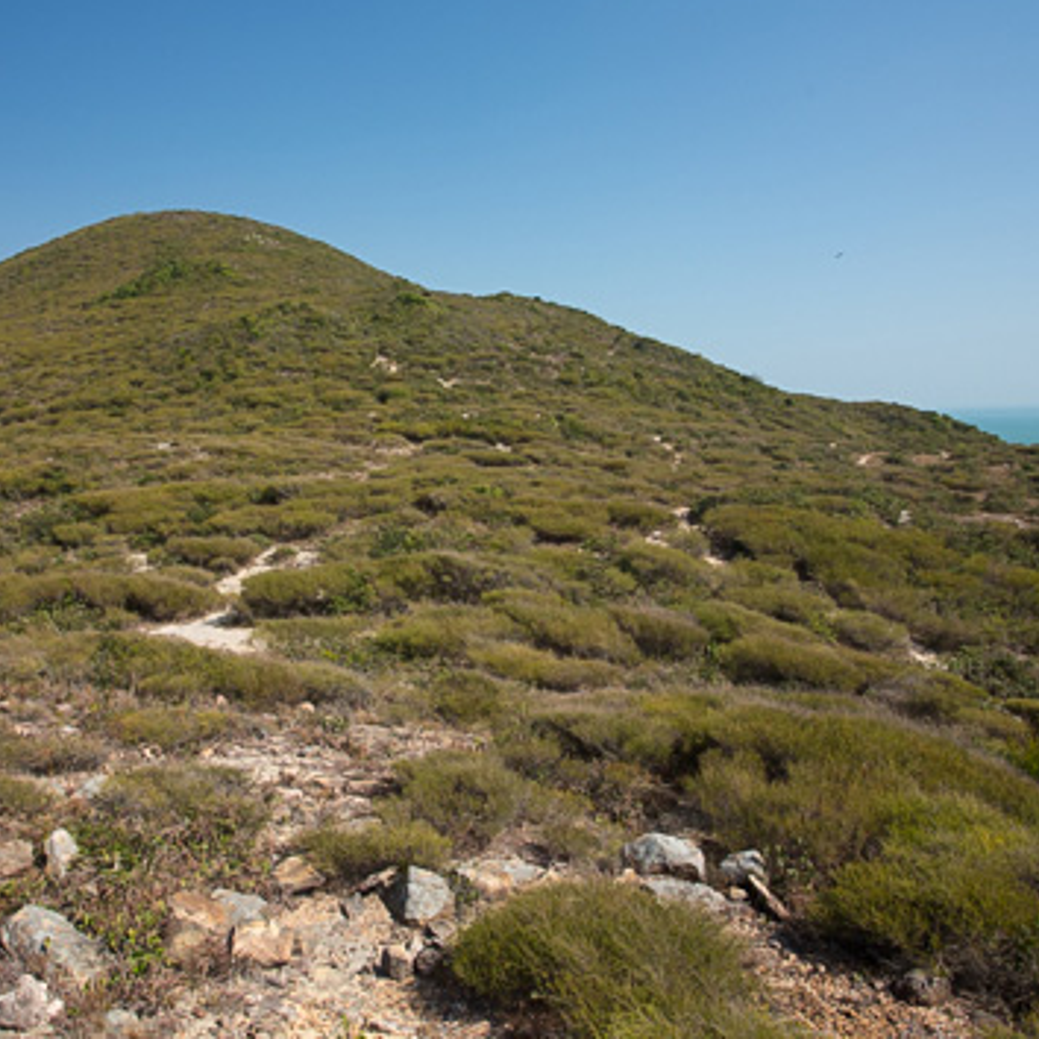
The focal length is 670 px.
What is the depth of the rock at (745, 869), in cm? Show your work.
Edges: (716, 867), (767, 867)
Real size ≈ 32.4 cm
Size in the image = 767 - 716 = 51 px
Depth = focal length · real size / size in the image = 670 · 32.4 / 51 = 425.6 cm
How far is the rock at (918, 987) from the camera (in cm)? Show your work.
Edges: (892, 985), (951, 992)
Real size ≈ 30.1 cm
Size in the image = √((951 - 892)² + (992 - 985)²) = 59 px
Depth = focal length · real size / size in the image = 670 · 30.1 / 59 = 341.8 cm
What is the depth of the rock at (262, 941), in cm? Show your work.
Edges: (229, 944), (295, 944)
Real size ≈ 36.0 cm
Size in the image = 295 - 229 = 66 px
Depth = focal length · real size / size in the image = 670 · 36.0 / 66 = 365.5 cm
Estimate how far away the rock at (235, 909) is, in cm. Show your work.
Edges: (211, 896), (267, 906)
Real size ≈ 33.7 cm
Size in the image = √((267 - 211)² + (906 - 896)²) = 57 px
Depth = focal length · real size / size in the image = 670 · 33.7 / 57 = 396.1 cm
